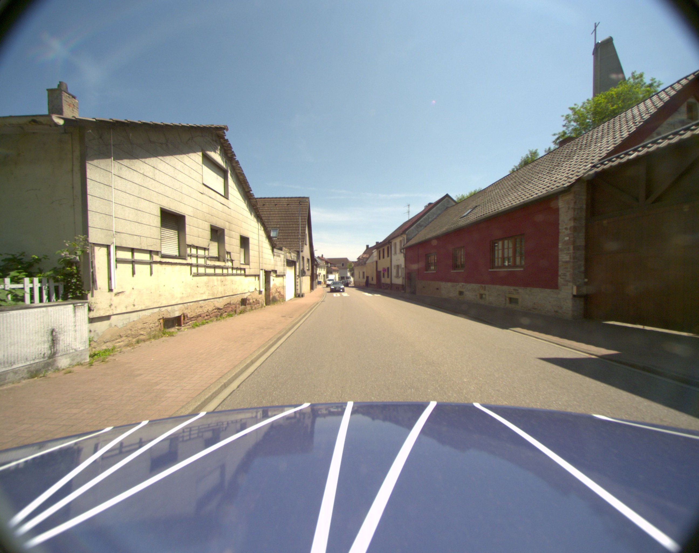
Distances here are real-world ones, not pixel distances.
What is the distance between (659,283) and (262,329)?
36.2ft

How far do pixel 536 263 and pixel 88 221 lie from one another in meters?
13.2

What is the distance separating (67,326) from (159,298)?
2.14 m

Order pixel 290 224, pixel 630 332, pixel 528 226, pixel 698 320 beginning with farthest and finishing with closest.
1. pixel 290 224
2. pixel 528 226
3. pixel 630 332
4. pixel 698 320

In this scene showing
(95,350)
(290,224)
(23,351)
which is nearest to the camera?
(23,351)

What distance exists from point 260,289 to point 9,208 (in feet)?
27.5

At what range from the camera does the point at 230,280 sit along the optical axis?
9487mm

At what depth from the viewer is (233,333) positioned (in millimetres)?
7250

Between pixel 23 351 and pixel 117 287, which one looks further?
pixel 117 287

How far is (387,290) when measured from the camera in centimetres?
3013

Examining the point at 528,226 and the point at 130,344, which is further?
the point at 528,226

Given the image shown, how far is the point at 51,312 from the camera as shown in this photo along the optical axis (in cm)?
404

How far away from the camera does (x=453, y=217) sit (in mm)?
19019

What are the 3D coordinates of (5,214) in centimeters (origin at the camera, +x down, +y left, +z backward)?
(-113, 603, -429)

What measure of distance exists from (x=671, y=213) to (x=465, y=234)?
8.59 meters

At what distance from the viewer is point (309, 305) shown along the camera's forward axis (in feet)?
49.5

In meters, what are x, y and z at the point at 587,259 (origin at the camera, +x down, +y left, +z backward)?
(-0.64, -7.80, -8.09)

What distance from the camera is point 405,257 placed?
25529mm

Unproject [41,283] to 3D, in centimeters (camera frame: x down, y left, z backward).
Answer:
(6, 514, -408)

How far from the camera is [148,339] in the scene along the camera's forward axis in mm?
5766

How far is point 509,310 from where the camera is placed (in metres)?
11.1

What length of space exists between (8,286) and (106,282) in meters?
1.10

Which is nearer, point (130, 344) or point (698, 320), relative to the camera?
point (130, 344)
